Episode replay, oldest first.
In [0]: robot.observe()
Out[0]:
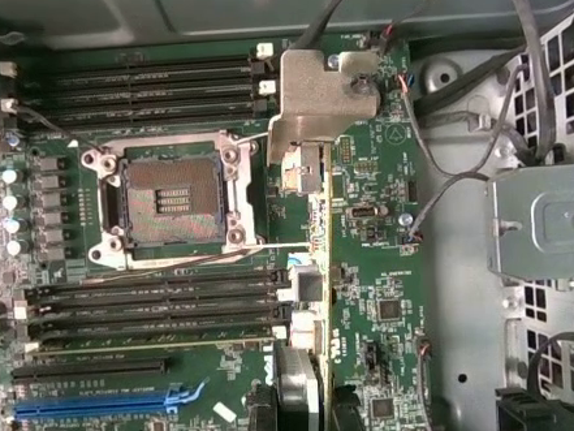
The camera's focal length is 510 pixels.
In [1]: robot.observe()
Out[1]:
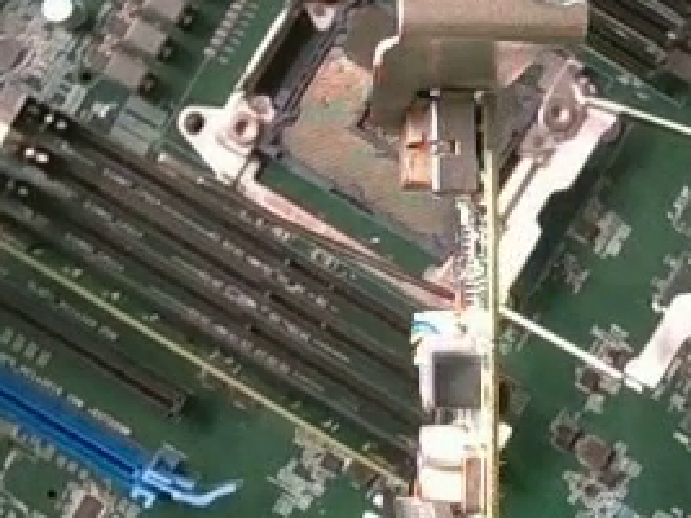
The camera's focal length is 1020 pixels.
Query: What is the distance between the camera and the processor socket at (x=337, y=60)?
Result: 27.6 centimeters.
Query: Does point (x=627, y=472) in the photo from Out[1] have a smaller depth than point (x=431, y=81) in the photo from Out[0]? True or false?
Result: True.
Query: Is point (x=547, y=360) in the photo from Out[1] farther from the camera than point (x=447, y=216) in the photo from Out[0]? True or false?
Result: False.
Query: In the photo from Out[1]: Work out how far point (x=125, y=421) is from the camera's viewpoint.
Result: 27.7 centimeters.
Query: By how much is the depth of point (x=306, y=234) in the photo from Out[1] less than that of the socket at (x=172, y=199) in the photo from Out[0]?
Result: 4.6 centimeters.
